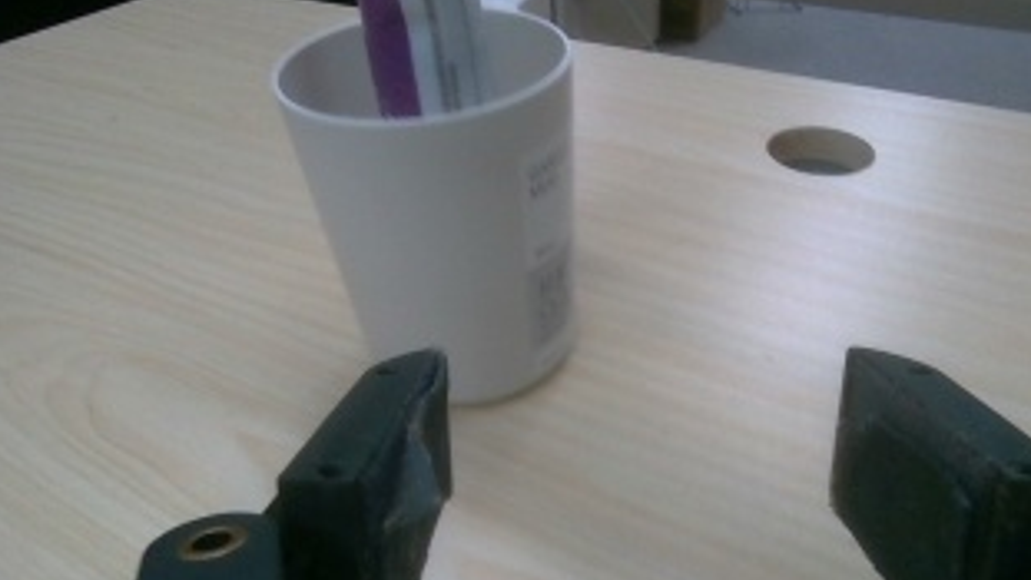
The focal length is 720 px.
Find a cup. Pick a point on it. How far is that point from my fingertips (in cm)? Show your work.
Where the fingertips would meet: at (635, 393), depth: about 11.2 cm
Cup: at (445, 187), depth: about 16.9 cm
Ahead = object depth - fingertip depth = 16.9 - 11.2 = 5.7 cm
Right of the fingertips: about -4.0 cm
Down from the fingertips: about -4.5 cm
Straight-line distance = sqrt(ahead^2 + right^2 + down^2) = sqrt(5.7^2 + (-4.0)^2 + (-4.5)^2) = 8.3 cm
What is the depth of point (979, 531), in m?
0.071
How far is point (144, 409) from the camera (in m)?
0.229
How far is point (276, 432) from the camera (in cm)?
21.9
